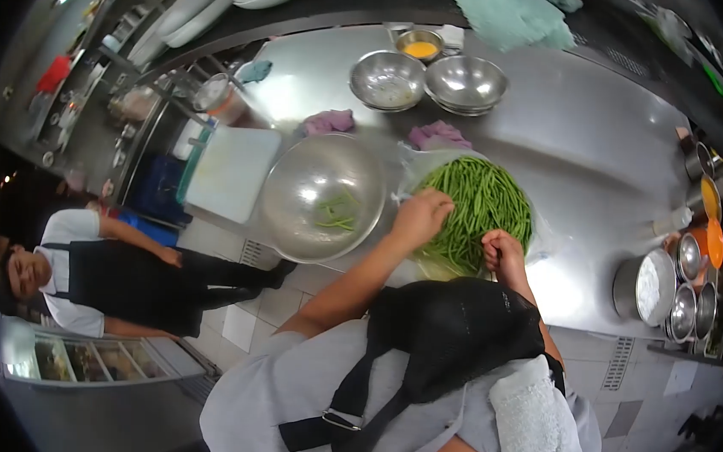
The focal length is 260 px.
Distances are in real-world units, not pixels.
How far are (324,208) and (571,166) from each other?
0.793 metres

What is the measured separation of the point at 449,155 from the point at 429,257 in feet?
0.782

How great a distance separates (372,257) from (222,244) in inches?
77.04

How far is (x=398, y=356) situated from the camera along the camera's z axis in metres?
0.231

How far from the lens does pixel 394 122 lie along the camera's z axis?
1.086 metres

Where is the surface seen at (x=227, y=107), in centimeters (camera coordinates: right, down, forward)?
(-60.0, -51.7, 96.8)

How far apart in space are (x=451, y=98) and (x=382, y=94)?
22.5 cm

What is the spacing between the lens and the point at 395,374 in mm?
208

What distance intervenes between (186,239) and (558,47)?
2.943 meters

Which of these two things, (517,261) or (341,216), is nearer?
(517,261)

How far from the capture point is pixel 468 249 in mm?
531

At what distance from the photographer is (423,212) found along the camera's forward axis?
0.458m

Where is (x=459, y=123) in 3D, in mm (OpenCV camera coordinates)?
(335, -353, 816)

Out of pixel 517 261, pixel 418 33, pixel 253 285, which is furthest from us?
pixel 253 285

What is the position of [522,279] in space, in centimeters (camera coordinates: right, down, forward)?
(28.9, 9.8, 40.5)

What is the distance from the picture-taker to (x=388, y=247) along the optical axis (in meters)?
0.460

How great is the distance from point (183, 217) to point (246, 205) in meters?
1.886

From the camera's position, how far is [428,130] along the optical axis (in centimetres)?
70.0

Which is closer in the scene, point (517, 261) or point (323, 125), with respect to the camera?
point (517, 261)

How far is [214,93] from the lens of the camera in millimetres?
824

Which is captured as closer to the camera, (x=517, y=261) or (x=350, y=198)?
(x=517, y=261)

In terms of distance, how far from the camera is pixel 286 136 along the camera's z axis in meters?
0.853

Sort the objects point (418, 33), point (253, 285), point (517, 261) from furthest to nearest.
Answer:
point (253, 285)
point (418, 33)
point (517, 261)
